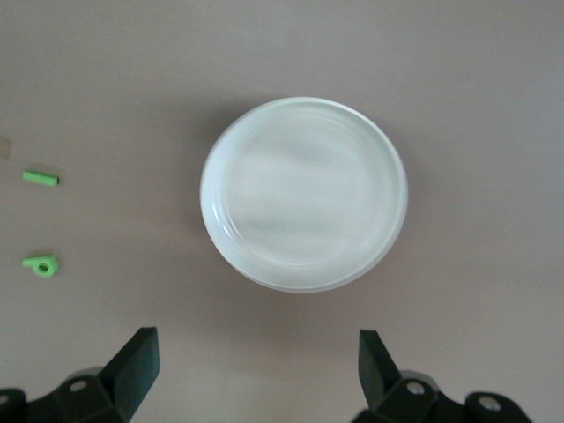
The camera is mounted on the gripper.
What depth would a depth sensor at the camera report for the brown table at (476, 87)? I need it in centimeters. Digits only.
31.7
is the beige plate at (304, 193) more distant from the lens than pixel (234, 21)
yes
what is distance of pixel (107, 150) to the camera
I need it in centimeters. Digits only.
34.1
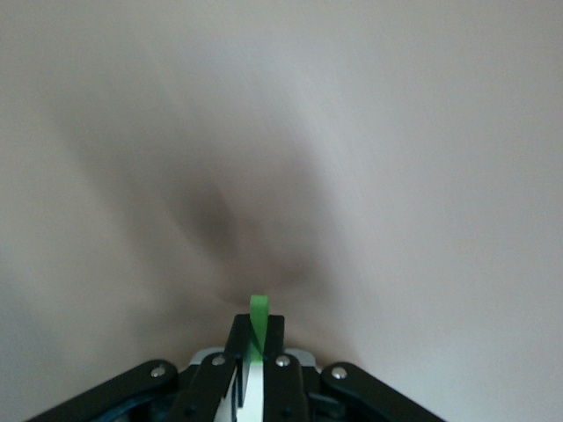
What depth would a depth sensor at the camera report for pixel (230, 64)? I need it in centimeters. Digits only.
17.8
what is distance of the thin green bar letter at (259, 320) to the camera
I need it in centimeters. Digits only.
16.0
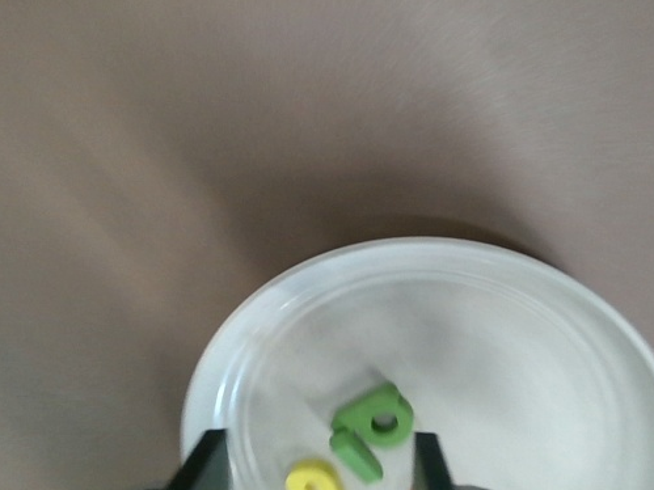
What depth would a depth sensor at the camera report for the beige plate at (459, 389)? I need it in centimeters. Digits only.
20.6
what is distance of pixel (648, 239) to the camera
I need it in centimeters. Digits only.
18.3
